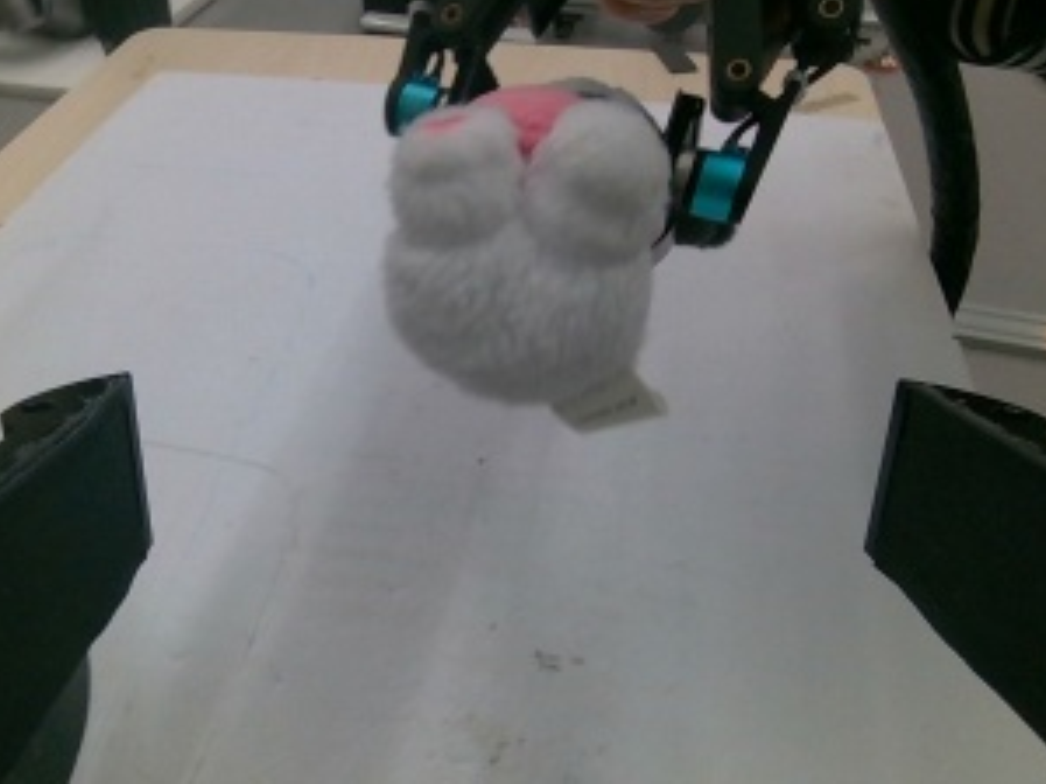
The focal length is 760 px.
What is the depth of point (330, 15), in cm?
227.7
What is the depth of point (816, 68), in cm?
17.2
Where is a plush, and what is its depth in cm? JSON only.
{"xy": [529, 169], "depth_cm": 12.4}
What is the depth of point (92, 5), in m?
1.273
